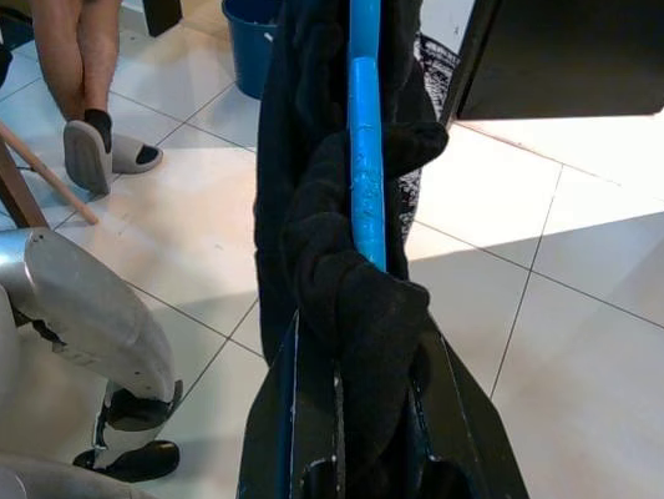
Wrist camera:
The z-distance from the camera to the spot at 495,232 is 123.6 centimeters.
The nearer to the camera, of the spot at 314,59 and the spot at 505,376, is the spot at 314,59.
Looking at the spot at 84,35 and the spot at 371,455, the camera sits closer to the spot at 371,455.
Relative to the camera, the spot at 142,258 sits at a depth of 109.1 centimeters.
Taking depth into account, the spot at 371,455 and the spot at 495,232 are 123.2 centimeters apart.
The distance between the lens and the spot at 479,398 is 7.0 centimeters.
